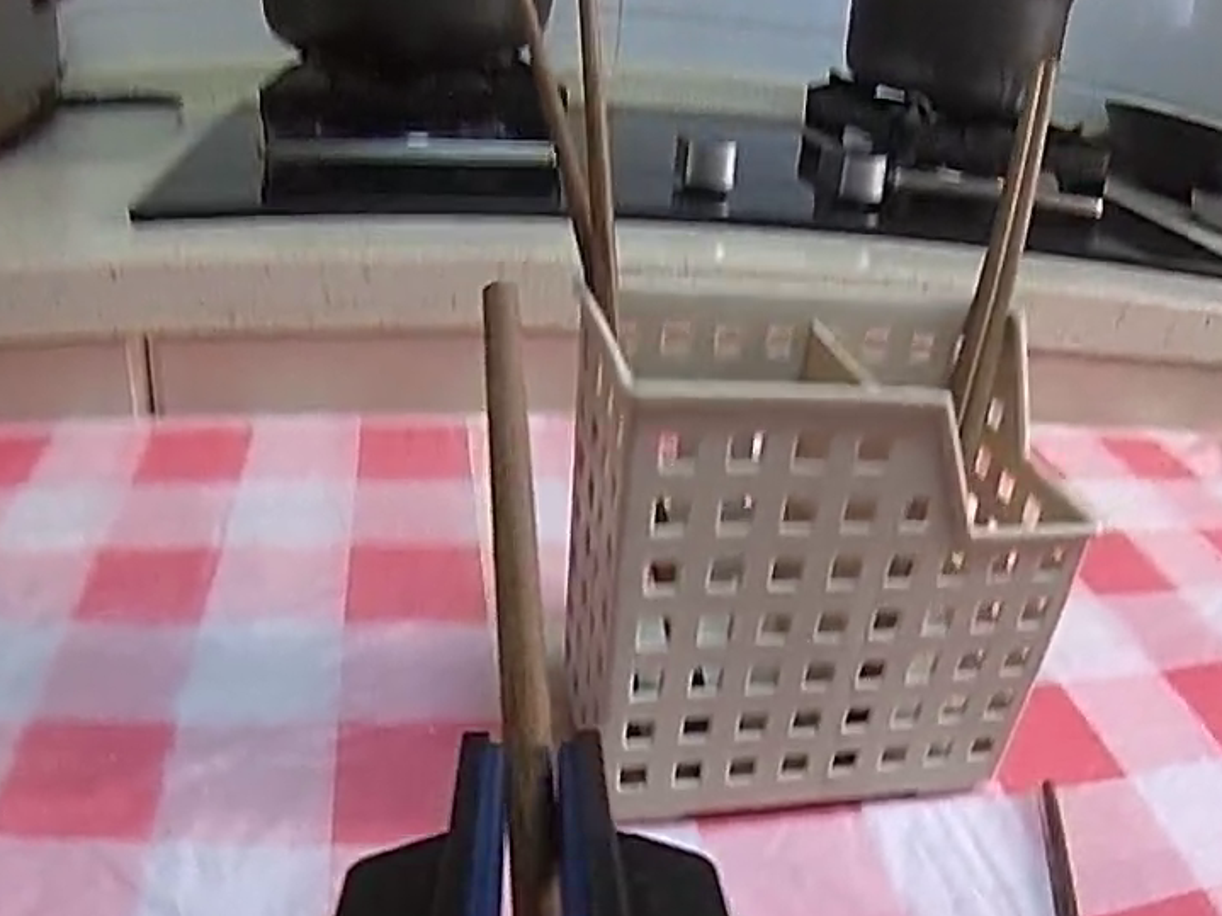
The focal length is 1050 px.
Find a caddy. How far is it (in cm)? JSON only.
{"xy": [808, 583], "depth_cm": 27.2}
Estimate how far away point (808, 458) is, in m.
0.256
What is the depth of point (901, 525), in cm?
26.7
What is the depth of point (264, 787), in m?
0.321
